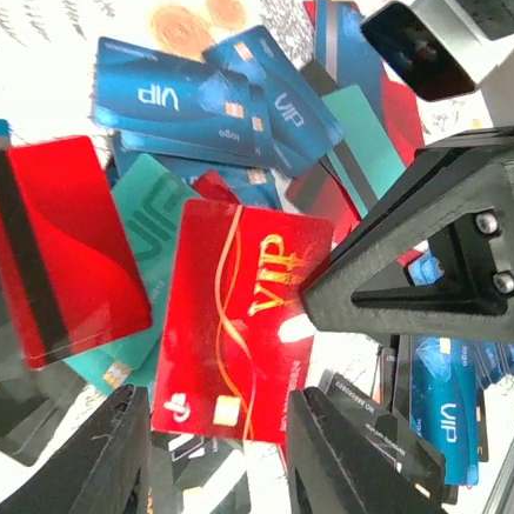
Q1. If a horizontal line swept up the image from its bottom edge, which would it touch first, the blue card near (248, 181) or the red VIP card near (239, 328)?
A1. The red VIP card

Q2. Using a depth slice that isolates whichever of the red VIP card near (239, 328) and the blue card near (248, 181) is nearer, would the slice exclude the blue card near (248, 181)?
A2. Yes

